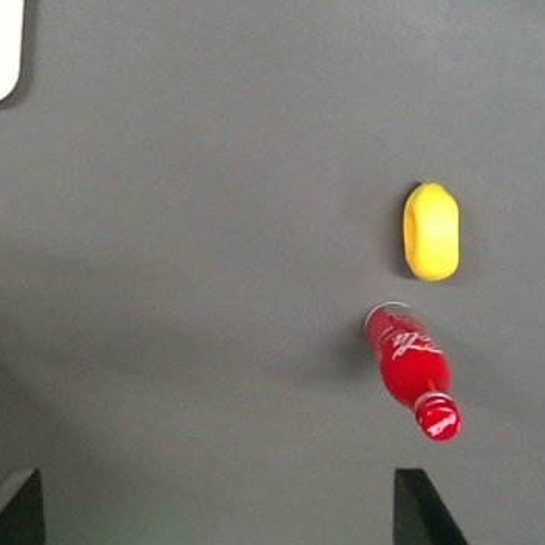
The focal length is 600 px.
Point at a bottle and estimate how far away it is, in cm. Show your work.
Position in the image: (415, 369)
Endpoints: (386, 386), (443, 357)
Size in the image = sqrt((443 - 386)**2 + (386 - 357)**2) = 64 px
Physical size ~ 4.9 cm
Depth = focal length * physical size / size in the image = 600 * 4.9 / 64 = 45.9 cm
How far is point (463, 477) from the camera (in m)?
0.617
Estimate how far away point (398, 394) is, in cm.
45.3
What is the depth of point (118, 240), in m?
0.558
